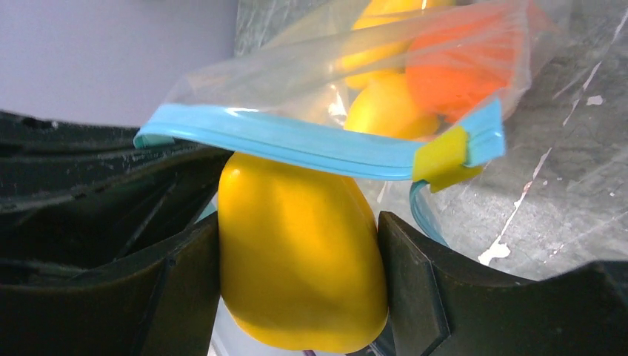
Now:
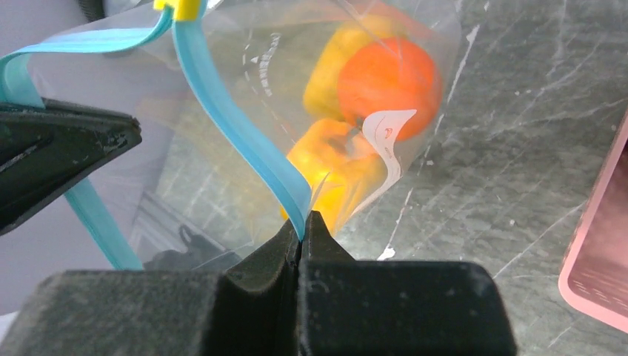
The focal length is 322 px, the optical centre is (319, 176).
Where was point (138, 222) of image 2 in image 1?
hidden
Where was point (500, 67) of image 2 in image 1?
out of view
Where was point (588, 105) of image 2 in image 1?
out of view
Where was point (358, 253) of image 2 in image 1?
[449, 242]
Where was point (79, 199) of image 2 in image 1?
moved
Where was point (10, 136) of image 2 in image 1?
moved
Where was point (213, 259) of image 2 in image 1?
hidden
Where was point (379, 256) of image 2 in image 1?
[483, 253]
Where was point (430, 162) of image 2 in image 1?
[596, 100]
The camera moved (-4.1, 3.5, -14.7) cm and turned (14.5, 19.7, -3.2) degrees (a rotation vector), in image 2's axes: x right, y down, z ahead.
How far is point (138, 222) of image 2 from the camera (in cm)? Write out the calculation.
In image 1: hidden, so can't triangulate
Depth by eye ≈ 70.1 cm
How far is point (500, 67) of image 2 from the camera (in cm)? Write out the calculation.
In image 1: out of view, so can't triangulate
Depth by eye ≈ 37.0 cm
